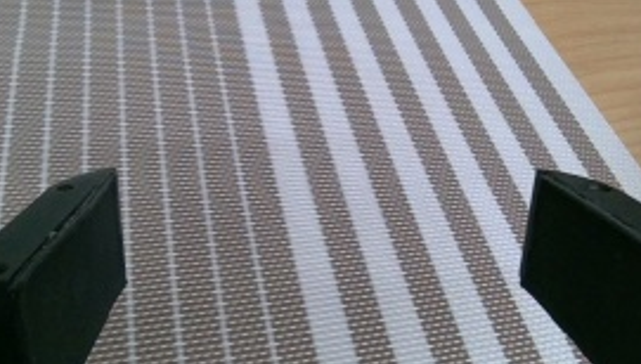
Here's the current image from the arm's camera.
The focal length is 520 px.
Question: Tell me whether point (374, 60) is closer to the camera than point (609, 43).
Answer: Yes.

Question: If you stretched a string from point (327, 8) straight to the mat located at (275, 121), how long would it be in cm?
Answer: Roughly 7.7 centimeters.

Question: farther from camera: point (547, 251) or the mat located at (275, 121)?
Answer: The mat located at (275, 121).

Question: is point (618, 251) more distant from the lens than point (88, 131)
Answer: No.

